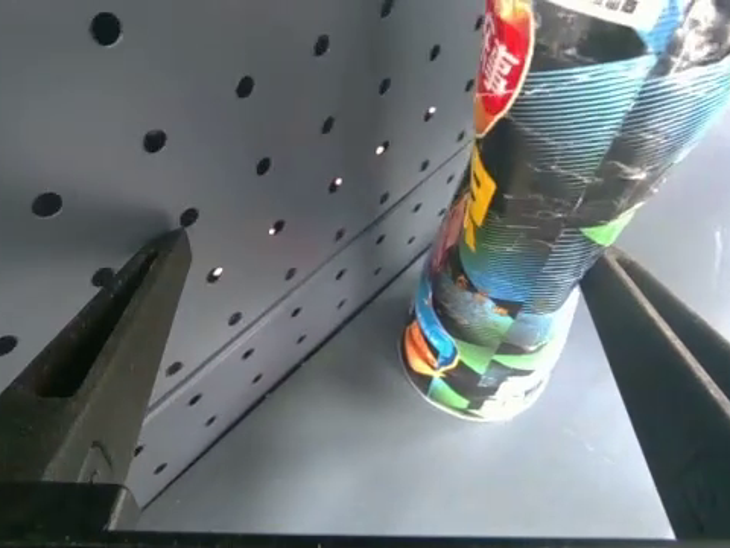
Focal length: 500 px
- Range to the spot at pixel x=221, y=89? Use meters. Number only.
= 0.102
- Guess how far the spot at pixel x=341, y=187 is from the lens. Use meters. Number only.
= 0.157
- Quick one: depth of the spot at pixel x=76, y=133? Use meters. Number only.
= 0.084
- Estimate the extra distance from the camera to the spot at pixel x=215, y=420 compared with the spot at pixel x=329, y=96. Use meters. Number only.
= 0.059
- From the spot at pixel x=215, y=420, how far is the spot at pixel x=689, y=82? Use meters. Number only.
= 0.174
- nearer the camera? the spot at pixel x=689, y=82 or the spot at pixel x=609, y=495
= spot at pixel x=689, y=82
